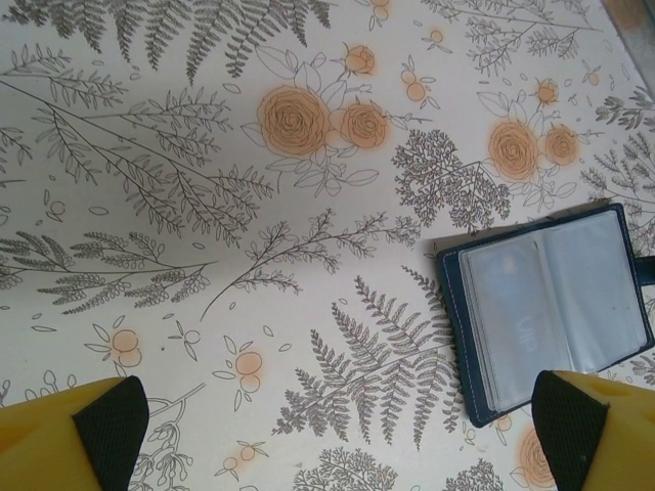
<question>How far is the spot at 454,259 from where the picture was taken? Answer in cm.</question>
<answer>22.6cm</answer>
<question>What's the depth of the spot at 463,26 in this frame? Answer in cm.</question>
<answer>25.8cm</answer>
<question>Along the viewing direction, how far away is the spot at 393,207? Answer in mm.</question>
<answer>231mm</answer>
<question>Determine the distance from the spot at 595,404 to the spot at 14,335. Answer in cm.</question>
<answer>20.9cm</answer>
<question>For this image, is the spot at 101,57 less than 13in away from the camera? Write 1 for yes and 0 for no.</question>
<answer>1</answer>
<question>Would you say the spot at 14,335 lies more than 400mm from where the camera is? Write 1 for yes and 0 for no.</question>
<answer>0</answer>
